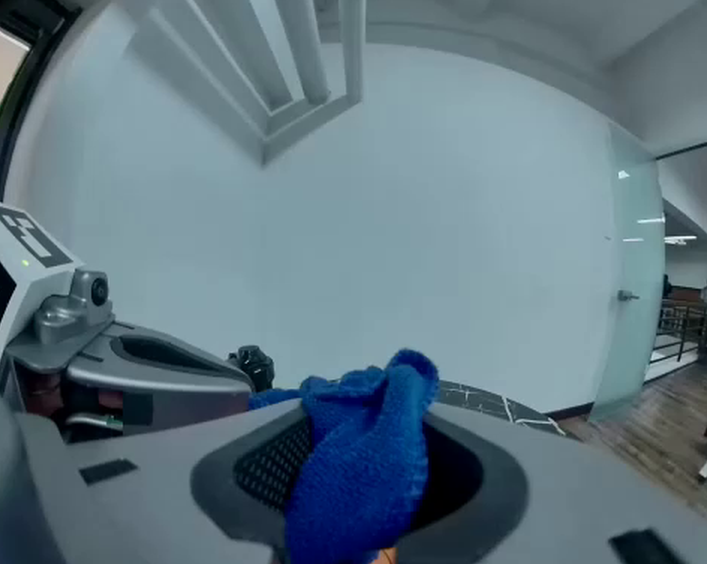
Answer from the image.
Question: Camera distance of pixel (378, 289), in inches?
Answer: 43.5 inches

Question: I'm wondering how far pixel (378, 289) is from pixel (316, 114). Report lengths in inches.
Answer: 41.3 inches

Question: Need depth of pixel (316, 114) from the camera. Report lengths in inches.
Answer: 44.4 inches

